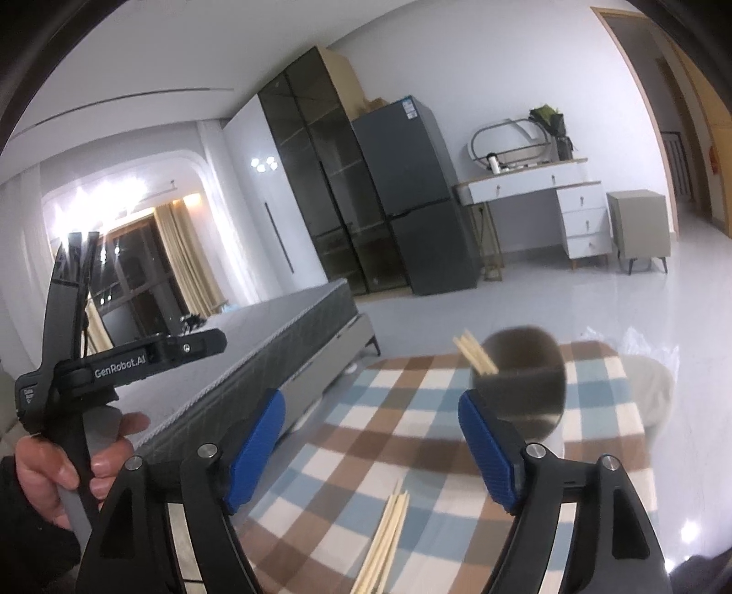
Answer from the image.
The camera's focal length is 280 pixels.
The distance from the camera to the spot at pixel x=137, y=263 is ten feet.
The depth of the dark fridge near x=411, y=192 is six feet.
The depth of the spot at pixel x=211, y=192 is eight feet.
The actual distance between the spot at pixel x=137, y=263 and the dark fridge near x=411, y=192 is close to thirteen feet.
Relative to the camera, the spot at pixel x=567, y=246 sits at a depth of five feet.
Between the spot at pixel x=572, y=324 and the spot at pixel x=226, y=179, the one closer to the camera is the spot at pixel x=572, y=324.
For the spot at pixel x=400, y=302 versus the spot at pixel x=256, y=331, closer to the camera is the spot at pixel x=256, y=331.
